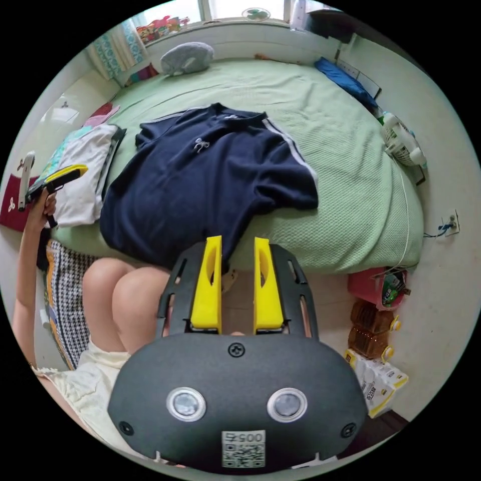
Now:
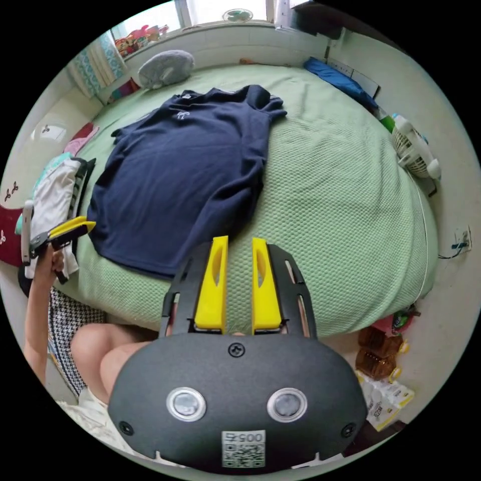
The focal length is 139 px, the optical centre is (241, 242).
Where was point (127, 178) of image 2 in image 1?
[163, 141]
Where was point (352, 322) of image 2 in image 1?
[341, 256]
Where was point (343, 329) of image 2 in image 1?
[333, 263]
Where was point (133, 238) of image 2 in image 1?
[170, 181]
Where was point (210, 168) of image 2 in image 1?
[235, 137]
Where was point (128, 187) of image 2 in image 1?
[165, 148]
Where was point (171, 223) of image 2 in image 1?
[206, 169]
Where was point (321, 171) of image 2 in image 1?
[313, 146]
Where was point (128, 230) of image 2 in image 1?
[166, 176]
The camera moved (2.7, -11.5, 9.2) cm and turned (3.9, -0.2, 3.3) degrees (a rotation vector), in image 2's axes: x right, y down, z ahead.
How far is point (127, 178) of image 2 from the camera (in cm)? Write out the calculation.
In image 1: (163, 141)
Lens distortion: too large to triangulate
Depth ≈ 26.0 cm
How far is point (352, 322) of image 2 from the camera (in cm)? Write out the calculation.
In image 1: (341, 256)
Lens distortion: too large to triangulate
Depth ≈ 19.3 cm
